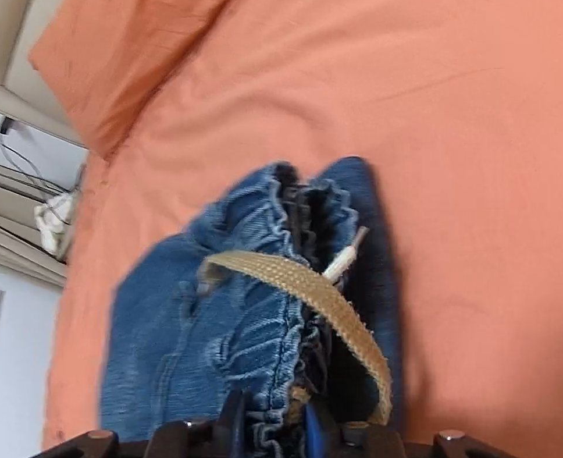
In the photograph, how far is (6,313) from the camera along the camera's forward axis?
146.0cm

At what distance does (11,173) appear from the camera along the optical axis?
1558 mm

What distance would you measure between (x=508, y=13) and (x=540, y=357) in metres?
0.183

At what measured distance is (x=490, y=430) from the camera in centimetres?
13.8

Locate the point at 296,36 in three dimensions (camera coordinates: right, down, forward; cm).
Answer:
(1.4, -18.7, 38.7)

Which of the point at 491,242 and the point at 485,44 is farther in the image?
the point at 485,44

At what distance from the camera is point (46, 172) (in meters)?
1.570

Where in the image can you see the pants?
(223, 340)

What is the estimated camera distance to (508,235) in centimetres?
16.3

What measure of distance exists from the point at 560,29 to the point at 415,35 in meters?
0.104

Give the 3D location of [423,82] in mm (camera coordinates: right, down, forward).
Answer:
(82, -89, 235)

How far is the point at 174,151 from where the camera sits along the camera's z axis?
0.552 meters

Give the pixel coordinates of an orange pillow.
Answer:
(148,25)

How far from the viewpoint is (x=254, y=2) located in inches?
20.84

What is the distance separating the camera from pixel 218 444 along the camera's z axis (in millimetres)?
87

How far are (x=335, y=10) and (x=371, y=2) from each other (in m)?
0.046

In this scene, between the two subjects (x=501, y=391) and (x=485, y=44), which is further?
(x=485, y=44)

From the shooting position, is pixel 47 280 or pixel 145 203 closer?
pixel 145 203

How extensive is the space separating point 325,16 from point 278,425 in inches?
13.71

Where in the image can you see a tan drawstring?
(328, 311)
